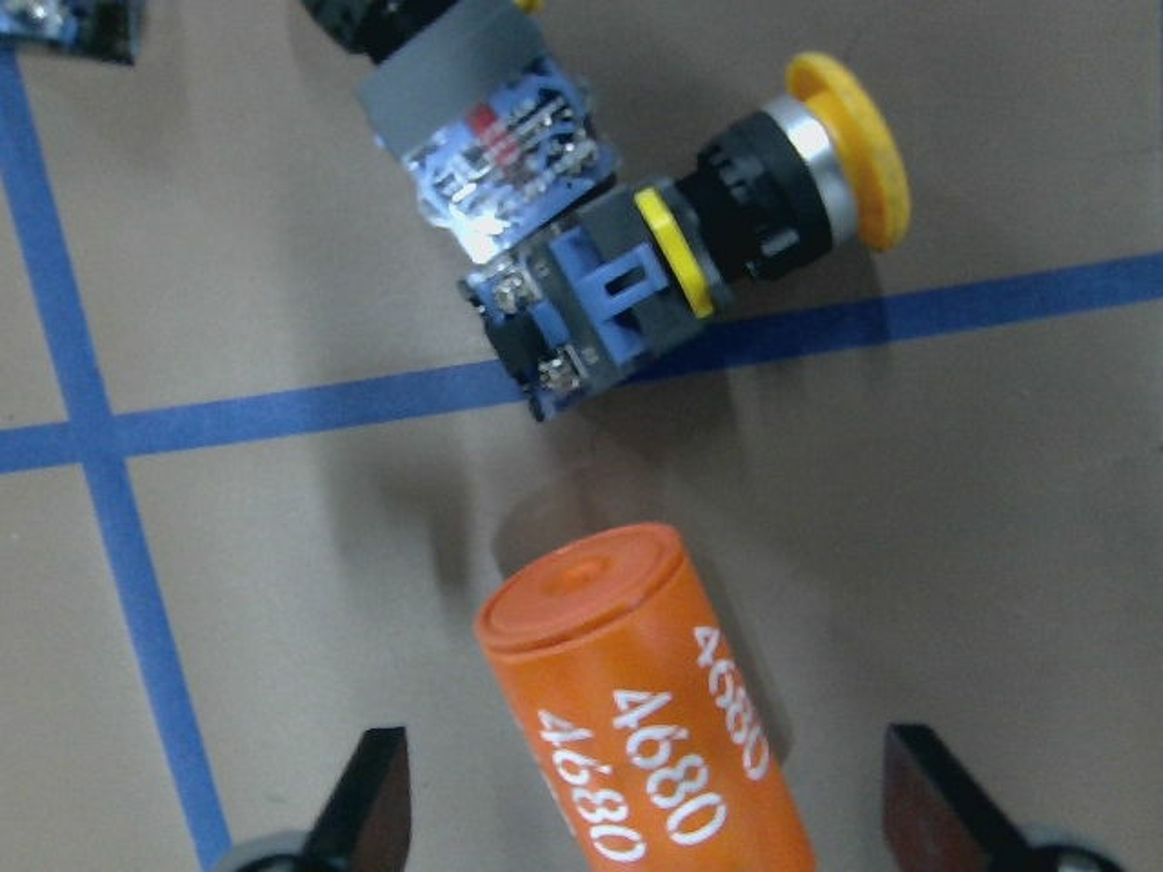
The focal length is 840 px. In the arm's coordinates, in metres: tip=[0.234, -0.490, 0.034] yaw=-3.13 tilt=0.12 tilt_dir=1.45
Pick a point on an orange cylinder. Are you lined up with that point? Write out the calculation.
Orange cylinder: at (604, 644)
Where the gripper would land: (651, 741)
Offset right in the picture ≈ -0.009 m
Offset up in the picture ≈ 0.024 m
Picture right, in the arm's axes = (cos(yaw), sin(yaw)) = (cos(-3.13), sin(-3.13)) = (-1.000, -0.012)
Picture up, in the arm's axes = (-sin(yaw), cos(yaw)) = (0.012, -1.000)
Move = offset right × picture right + offset up × picture up = -0.009 × (-1.000, -0.012) + 0.024 × (0.012, -1.000) = (0.009, -0.024) m
Target = tip + move = (0.234, -0.490) + (0.009, -0.024) = (0.243, -0.514) m
Length of the move = √(0.009² + (-0.024)²) = 0.026 m
Lined up (within 0.02 m)? 0.026 ≥ 0.02, so no
